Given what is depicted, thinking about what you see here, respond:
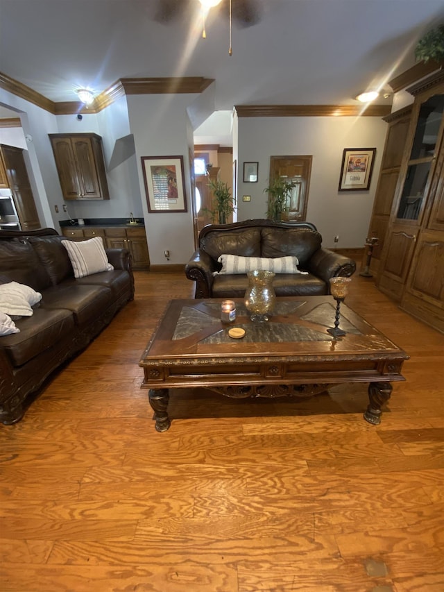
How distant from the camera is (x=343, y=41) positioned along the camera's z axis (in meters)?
2.64

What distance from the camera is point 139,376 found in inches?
73.3

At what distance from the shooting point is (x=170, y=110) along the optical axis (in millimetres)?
3615

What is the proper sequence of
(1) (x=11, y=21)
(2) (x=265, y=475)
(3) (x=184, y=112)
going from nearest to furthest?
(2) (x=265, y=475)
(1) (x=11, y=21)
(3) (x=184, y=112)

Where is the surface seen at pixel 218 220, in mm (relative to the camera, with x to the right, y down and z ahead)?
(-59, -1427, 4719)

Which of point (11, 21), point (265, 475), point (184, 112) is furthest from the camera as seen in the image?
point (184, 112)

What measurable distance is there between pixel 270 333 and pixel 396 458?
2.83 ft

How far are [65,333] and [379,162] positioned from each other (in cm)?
588

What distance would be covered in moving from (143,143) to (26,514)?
4.21 m

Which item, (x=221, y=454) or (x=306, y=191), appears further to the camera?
(x=306, y=191)

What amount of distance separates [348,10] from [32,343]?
12.0 ft

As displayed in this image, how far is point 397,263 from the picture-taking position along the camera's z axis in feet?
9.95

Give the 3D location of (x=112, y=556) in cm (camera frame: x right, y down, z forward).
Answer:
(-41, 96, 93)

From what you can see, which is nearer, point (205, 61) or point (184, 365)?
point (184, 365)

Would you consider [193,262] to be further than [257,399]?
Yes

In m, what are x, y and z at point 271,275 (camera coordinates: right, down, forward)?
(0.32, -0.13, 1.62)

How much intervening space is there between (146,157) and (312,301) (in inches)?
135

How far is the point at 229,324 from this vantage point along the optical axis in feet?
5.01

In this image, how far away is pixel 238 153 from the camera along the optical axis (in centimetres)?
474

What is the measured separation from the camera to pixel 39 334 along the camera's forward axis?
5.18 feet

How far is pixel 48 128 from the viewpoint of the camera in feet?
13.4

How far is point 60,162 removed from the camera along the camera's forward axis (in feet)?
13.7

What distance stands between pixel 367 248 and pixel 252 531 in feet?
13.2
